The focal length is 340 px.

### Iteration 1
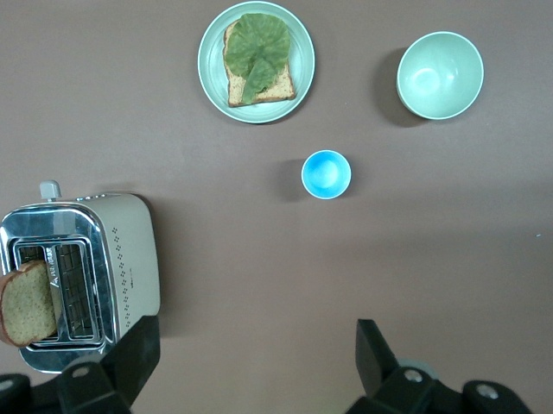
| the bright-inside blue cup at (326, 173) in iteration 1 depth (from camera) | 60.7cm |

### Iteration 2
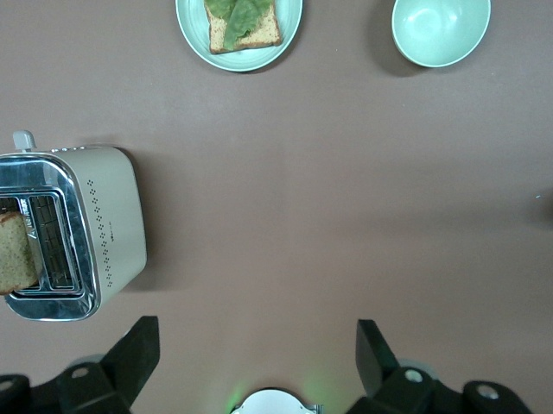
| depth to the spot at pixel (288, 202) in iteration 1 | 61.9cm |
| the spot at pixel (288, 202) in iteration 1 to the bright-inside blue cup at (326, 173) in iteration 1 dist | 8.6cm |
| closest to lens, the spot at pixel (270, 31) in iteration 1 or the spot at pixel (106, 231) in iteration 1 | The spot at pixel (106, 231) in iteration 1 |
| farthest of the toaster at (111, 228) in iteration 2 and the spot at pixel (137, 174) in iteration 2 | The spot at pixel (137, 174) in iteration 2 |
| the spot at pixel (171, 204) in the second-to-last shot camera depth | 62.7cm |
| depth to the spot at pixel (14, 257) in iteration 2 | 46.3cm |
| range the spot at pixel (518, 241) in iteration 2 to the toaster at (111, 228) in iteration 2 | 69.6cm |
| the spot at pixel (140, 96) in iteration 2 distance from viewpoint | 58.3cm |
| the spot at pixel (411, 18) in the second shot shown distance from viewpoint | 51.2cm |
